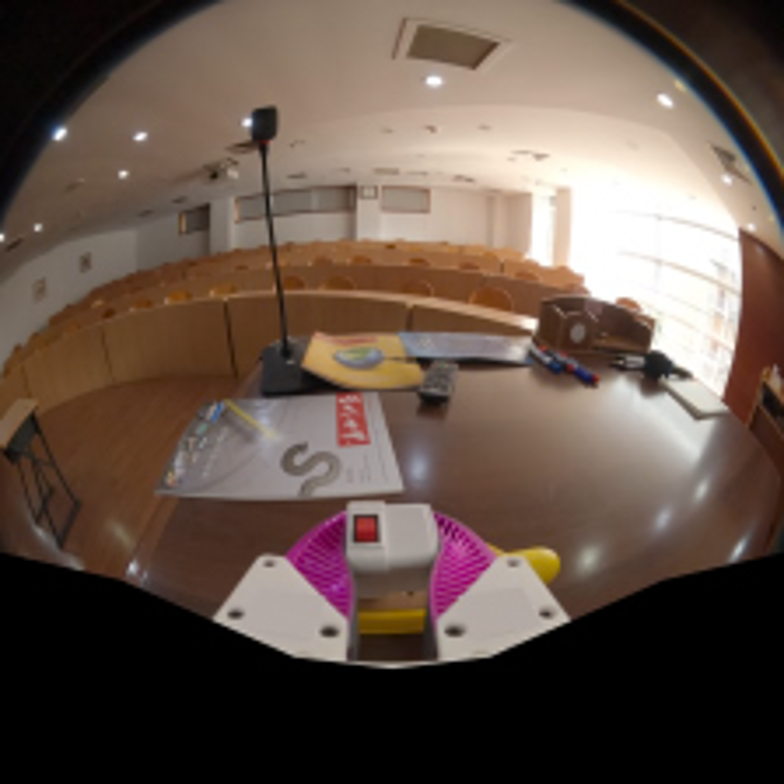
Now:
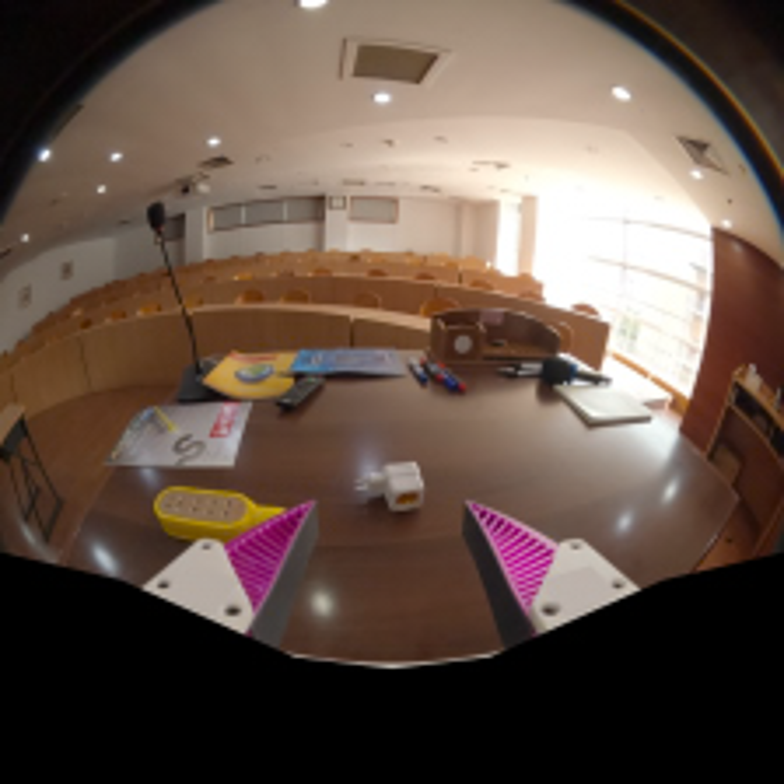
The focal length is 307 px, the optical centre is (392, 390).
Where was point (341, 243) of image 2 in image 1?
[373, 232]
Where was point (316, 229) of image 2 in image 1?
[347, 218]
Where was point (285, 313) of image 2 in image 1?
[333, 299]
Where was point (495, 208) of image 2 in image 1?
[528, 200]
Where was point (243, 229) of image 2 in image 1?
[271, 218]
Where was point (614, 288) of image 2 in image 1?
[648, 283]
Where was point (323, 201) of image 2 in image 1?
[354, 190]
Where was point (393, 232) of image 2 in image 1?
[425, 222]
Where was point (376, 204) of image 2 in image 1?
[407, 194]
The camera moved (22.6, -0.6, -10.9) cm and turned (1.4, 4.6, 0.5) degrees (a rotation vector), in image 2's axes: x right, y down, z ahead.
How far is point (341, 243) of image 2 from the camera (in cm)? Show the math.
In image 1: (373, 232)
Lens distortion: too large to triangulate
Depth by eye ≈ 648.3 cm
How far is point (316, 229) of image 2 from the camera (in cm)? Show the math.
In image 1: (347, 218)
Lens distortion: too large to triangulate
Depth by eye ≈ 633.3 cm
